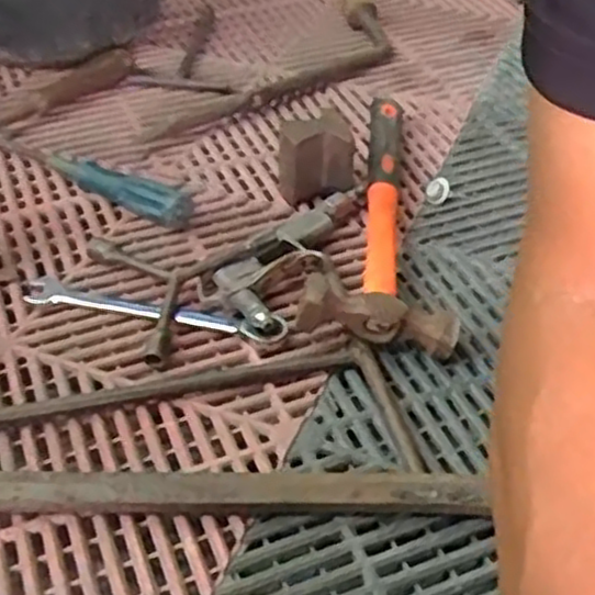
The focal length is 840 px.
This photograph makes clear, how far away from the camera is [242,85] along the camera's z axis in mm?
789

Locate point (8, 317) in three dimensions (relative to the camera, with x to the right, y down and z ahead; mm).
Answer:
(-193, 14, 566)

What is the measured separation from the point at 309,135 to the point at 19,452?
296mm

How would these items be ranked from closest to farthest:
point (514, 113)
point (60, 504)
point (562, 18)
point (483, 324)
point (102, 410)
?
point (562, 18), point (60, 504), point (102, 410), point (483, 324), point (514, 113)

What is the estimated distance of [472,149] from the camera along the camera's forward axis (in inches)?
27.68

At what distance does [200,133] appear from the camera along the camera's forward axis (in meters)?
0.717

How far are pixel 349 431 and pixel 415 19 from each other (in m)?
0.555

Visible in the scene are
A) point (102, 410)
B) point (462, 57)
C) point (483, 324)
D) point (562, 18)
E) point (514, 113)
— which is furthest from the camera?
point (462, 57)

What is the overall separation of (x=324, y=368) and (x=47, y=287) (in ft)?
0.642

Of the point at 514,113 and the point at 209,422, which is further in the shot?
the point at 514,113

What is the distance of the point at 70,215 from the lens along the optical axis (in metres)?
0.650

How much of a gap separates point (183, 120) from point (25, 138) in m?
0.134

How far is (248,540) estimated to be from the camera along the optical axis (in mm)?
428

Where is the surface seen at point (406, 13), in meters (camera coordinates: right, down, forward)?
(0.116, -0.302, 0.901)

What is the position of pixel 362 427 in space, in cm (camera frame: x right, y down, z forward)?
(3.7, 7.4, 47.9)

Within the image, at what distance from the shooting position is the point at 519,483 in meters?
0.264

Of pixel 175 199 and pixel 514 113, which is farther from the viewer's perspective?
pixel 514 113

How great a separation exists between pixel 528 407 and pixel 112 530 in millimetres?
254

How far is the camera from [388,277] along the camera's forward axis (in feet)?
1.772

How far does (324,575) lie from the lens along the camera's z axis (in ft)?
1.360

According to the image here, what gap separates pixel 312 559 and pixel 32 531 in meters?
0.146

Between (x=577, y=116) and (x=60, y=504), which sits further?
(x=60, y=504)

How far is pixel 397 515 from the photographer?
438 millimetres
